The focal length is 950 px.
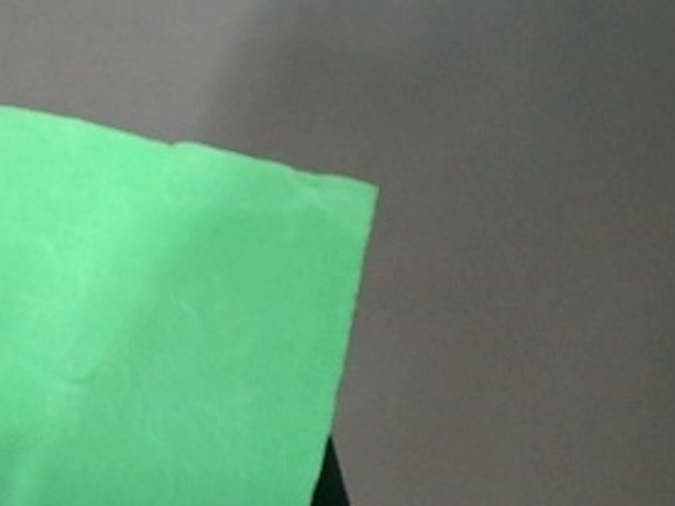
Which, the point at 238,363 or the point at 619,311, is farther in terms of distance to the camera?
the point at 619,311

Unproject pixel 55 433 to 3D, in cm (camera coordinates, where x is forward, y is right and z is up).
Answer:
(12.7, -3.8, -2.4)

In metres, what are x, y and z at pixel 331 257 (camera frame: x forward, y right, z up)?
(0.134, -0.001, 0.000)

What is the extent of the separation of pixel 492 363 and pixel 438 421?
0.095ft

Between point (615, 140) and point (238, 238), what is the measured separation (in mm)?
258

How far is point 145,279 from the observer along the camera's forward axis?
130 mm

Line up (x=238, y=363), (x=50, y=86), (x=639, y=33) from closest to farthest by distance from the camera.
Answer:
(x=238, y=363)
(x=50, y=86)
(x=639, y=33)

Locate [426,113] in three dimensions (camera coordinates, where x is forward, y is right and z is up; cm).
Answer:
(34.8, 3.1, 5.1)

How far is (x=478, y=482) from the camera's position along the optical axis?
0.36 m

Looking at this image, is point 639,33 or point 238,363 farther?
point 639,33

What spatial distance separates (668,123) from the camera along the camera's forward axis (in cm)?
36.3

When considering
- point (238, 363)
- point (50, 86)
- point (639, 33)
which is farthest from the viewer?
point (639, 33)

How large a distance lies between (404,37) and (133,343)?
23.9cm

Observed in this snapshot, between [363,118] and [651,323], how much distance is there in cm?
13.0

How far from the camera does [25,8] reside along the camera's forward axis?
0.32 m

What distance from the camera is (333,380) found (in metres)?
0.13

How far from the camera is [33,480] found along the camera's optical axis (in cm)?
12.7

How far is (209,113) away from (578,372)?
0.538 ft

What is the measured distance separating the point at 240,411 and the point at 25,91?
0.757ft

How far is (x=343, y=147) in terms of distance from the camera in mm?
344

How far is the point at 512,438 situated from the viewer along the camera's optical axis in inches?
14.35

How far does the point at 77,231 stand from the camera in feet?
0.43

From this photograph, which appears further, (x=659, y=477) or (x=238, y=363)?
(x=659, y=477)
